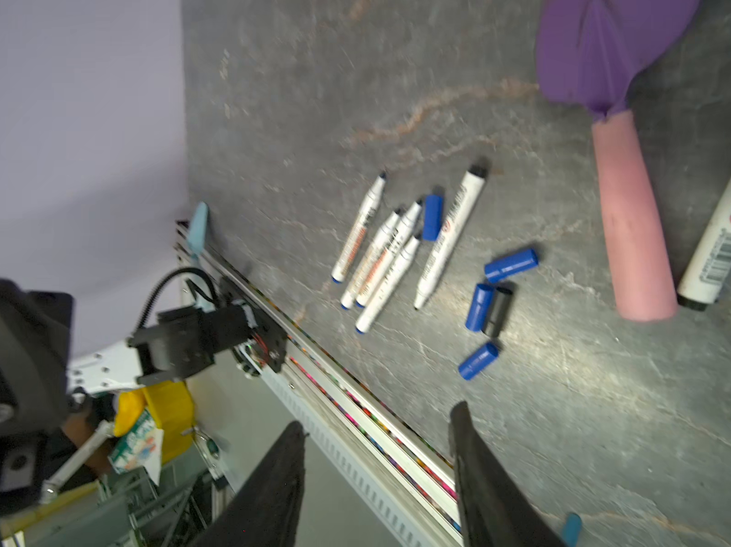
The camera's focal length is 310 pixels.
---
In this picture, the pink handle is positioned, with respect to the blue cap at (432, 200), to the right.
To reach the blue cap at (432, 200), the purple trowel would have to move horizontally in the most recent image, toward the left.
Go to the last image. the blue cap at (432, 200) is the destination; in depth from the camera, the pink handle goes farther
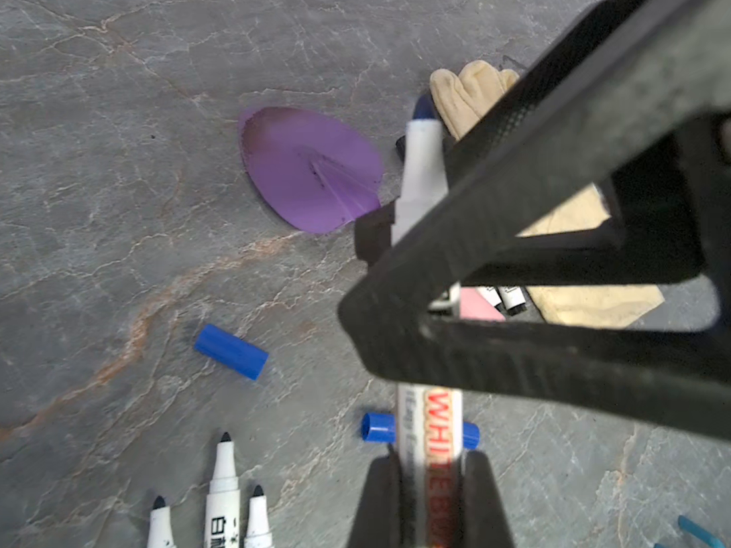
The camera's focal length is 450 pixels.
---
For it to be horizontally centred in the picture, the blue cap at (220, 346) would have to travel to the right.
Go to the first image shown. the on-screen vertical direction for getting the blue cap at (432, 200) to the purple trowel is up
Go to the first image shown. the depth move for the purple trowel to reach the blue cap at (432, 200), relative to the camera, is farther
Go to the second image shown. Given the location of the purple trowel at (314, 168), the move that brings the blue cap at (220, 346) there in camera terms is 3 cm to the right, 9 cm up and 5 cm forward.
